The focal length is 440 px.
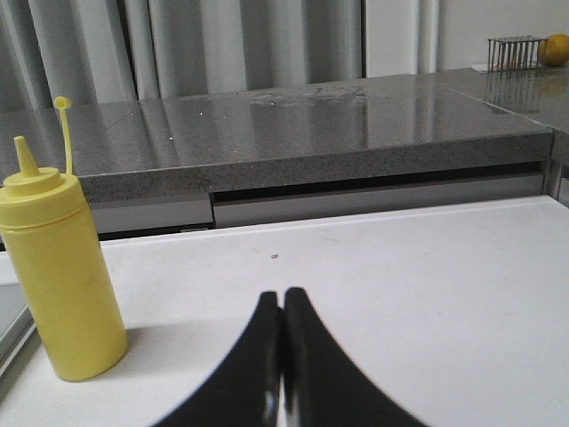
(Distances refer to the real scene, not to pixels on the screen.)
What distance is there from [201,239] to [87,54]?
2.583 ft

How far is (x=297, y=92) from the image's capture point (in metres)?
1.043

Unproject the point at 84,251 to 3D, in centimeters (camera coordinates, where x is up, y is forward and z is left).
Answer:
(-3.7, 34.1, 15.3)

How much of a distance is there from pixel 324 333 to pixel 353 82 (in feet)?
3.493

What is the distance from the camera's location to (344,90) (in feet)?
3.297

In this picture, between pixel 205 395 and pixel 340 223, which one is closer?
pixel 205 395

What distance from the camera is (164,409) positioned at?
33.4 cm

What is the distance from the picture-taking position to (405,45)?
110.7 centimetres

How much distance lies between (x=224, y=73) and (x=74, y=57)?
1.269 feet

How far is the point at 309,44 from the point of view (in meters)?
1.125

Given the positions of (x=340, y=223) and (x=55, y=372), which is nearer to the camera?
(x=55, y=372)

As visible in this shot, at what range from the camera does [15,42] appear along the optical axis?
3.579 feet

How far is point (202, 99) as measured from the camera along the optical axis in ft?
3.534

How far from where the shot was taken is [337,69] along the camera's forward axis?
1.166m

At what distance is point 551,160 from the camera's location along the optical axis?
0.584 meters

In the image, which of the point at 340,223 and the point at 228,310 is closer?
the point at 228,310

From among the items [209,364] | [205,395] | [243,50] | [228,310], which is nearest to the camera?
[205,395]

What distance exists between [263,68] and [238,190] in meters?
0.669

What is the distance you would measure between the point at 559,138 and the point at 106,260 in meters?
0.593

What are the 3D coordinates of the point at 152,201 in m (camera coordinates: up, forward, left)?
(0.003, 0.601, 0.177)

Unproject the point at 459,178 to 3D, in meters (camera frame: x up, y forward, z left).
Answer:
(0.035, 0.611, -0.246)

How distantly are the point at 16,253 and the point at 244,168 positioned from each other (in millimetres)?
298

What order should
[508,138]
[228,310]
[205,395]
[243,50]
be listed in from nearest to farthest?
[205,395]
[228,310]
[508,138]
[243,50]
